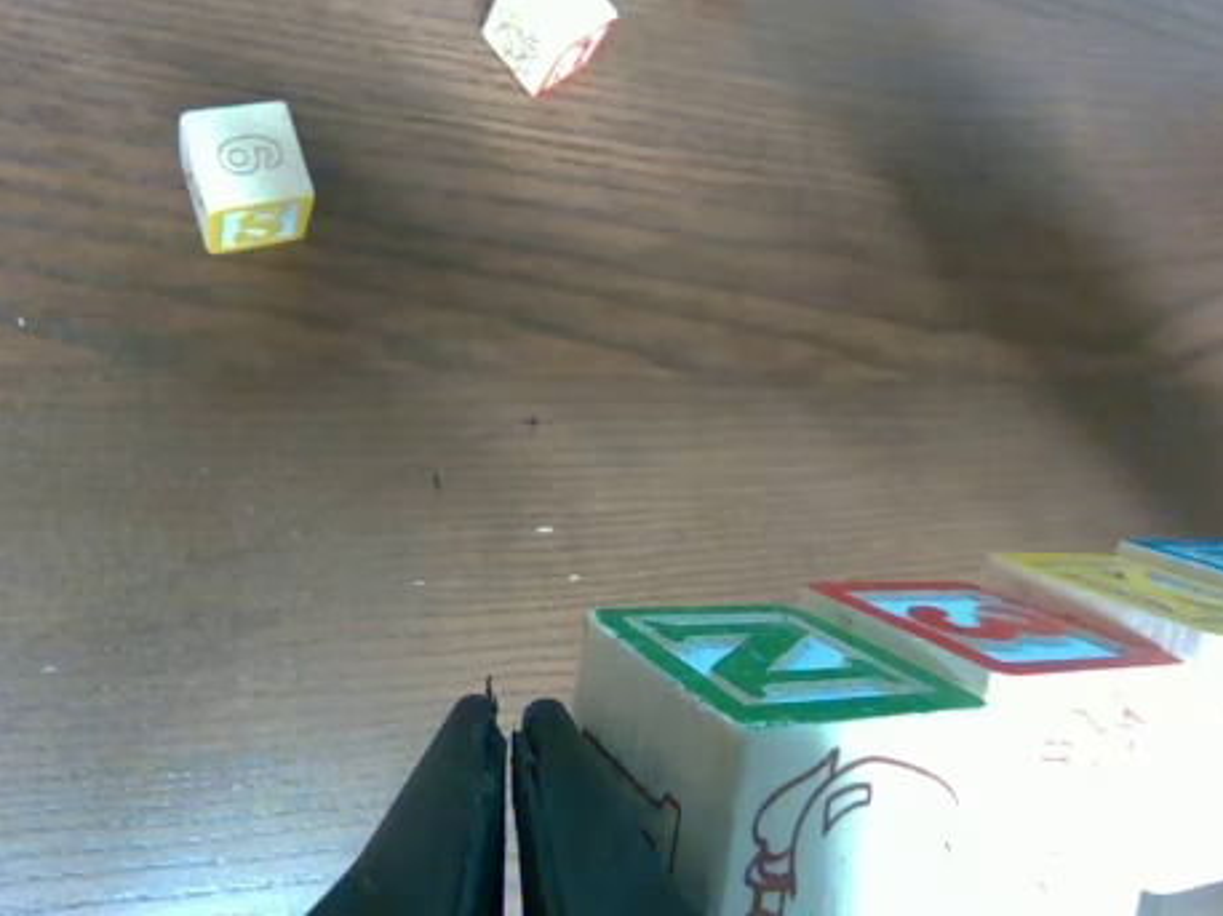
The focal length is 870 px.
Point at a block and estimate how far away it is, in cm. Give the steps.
Pixel: (238, 153)
Edge pixels: (232, 107), (262, 243)
Apparent size = √((262 - 232)² + (243 - 107)²) = 139 px
Physical size ≈ 3.8 cm
Distance = focal length × physical size / apparent size = 870 × 3.8 / 139 = 23.8 cm
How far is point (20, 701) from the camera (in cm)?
22.0
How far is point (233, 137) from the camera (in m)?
0.242
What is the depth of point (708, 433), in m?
0.309
